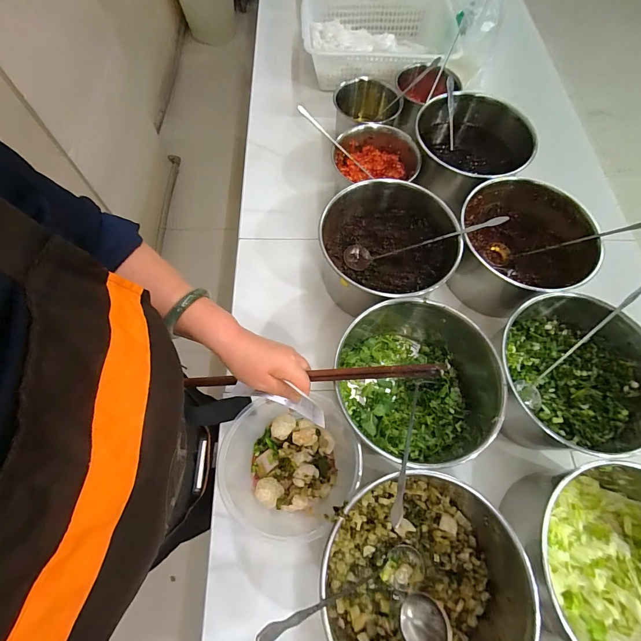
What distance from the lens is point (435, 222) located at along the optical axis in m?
0.576

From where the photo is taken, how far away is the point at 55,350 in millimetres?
190

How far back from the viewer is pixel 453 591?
1.384ft

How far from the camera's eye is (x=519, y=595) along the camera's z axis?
1.354 ft

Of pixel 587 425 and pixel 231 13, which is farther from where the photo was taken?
pixel 231 13

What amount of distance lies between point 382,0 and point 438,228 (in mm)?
694

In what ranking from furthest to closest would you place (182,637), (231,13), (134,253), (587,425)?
1. (231,13)
2. (182,637)
3. (587,425)
4. (134,253)

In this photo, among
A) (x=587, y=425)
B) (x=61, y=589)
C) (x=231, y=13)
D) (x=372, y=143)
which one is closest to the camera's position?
(x=61, y=589)

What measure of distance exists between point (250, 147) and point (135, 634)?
1400 millimetres

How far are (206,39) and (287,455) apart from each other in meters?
2.553

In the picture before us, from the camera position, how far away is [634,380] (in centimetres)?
48.6

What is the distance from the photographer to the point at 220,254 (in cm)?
163.9

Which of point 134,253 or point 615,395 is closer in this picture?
point 134,253

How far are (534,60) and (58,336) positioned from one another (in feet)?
3.877

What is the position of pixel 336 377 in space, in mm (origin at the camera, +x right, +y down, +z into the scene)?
(20, 69, 411)

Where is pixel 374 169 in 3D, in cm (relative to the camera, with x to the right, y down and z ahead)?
(10.6, -30.0, 67.9)

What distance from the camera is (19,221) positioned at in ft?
0.592

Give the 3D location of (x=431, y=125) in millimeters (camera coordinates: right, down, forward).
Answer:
(228, -399, 699)

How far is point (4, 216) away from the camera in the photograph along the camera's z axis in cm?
17.5

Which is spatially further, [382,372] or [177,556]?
[177,556]

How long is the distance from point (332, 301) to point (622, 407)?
0.450 metres

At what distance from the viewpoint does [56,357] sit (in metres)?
0.190

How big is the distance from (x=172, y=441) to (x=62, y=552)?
96mm
